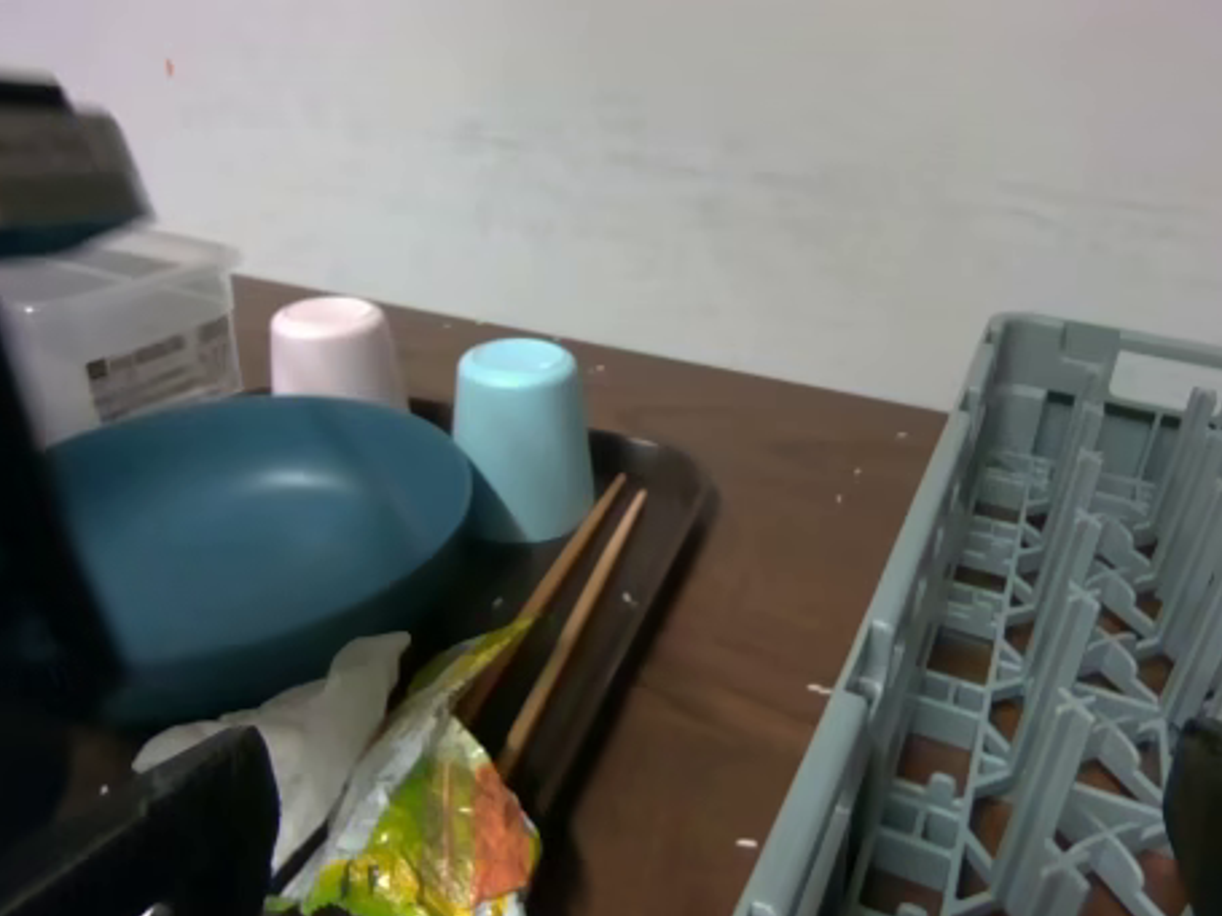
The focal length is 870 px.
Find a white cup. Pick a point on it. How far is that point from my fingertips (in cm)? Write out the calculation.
Where the fingertips would meet: pixel (723, 800), depth ≈ 9.5 cm
White cup: pixel (331, 334), depth ≈ 43.9 cm
Forward = object depth - fingertip depth = 43.9 - 9.5 = 34.4 cm
Right of the fingertips ≈ -19.9 cm
Down from the fingertips ≈ -10.8 cm
Total distance = √(forward² + right² + down²) = √(34.4² + (-19.9)² + (-10.8)²) = 41.2 cm
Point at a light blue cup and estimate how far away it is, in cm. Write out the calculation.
Pixel: (522, 431)
Opposite edges: (511, 339), (532, 542)
Size in pixels = √((532 - 511)² + (542 - 339)²) = 204 px
Real size ≈ 10.0 cm
Depth = focal length × real size / size in pixels = 870 × 10.0 / 204 = 42.6 cm
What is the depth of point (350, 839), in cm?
22.8
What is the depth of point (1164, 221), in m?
0.521
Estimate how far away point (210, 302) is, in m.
0.491
